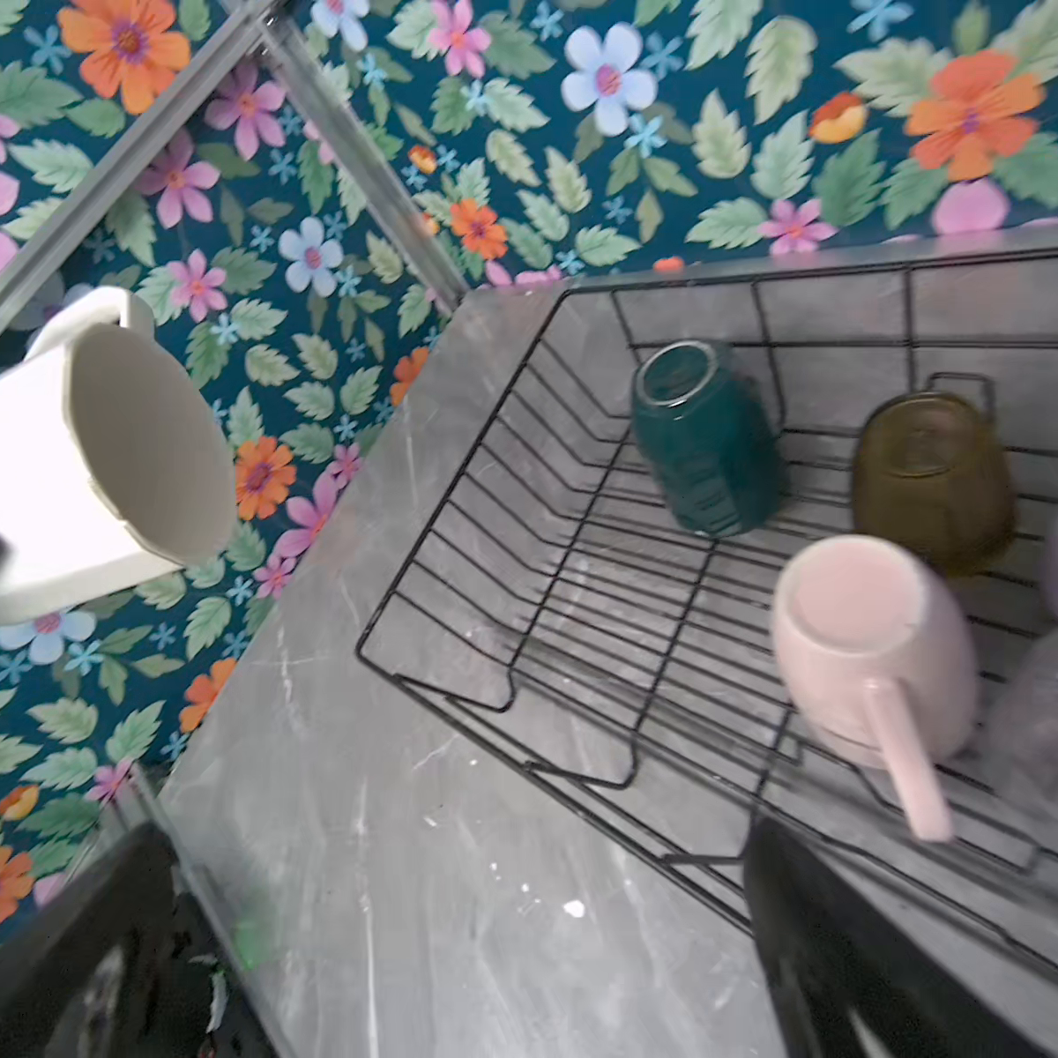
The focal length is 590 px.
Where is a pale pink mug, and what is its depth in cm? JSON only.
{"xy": [868, 659], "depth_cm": 23.4}
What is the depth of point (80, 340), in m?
0.191
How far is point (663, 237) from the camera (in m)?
0.627
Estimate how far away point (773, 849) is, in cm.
8.5
